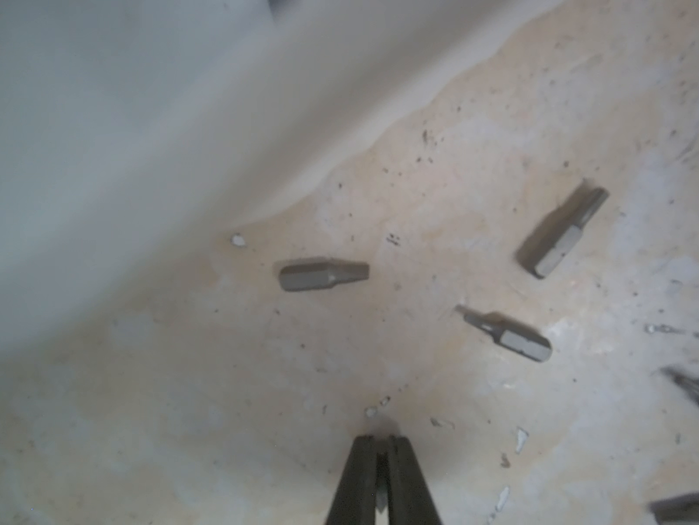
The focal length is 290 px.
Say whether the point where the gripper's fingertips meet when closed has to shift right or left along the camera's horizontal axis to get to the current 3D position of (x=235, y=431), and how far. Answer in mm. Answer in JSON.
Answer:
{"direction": "left", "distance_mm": 45}

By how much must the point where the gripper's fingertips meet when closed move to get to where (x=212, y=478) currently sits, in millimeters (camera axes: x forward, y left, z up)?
(11, 55, -18)

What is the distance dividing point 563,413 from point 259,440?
96 millimetres

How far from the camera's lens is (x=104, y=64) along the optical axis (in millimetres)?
83

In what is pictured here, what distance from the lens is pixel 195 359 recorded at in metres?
0.10

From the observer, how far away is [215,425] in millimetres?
100

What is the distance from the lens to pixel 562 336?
79mm

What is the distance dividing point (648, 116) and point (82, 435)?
195 millimetres

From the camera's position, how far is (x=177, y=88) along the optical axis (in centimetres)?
8.2

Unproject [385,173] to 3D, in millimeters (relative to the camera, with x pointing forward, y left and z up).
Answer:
(79, -10, 22)

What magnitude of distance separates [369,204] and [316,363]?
0.157 feet

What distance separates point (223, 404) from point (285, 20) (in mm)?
105

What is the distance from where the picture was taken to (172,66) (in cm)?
8.1

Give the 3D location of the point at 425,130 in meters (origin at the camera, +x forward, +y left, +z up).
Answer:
(0.075, -0.020, 0.032)

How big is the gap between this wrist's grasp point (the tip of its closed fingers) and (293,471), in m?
0.03

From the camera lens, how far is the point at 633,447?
81mm

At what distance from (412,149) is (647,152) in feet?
0.19

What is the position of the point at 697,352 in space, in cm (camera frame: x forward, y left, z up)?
(7.4, -9.7, -2.3)

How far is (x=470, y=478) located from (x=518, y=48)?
0.375 feet

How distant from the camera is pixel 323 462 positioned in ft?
0.32

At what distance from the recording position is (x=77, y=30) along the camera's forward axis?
0.270ft

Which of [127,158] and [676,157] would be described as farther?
[127,158]

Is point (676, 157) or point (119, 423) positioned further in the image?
point (119, 423)

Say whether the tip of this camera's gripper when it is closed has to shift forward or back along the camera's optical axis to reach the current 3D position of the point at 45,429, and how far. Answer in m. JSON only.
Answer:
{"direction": "forward", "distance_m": 0.018}
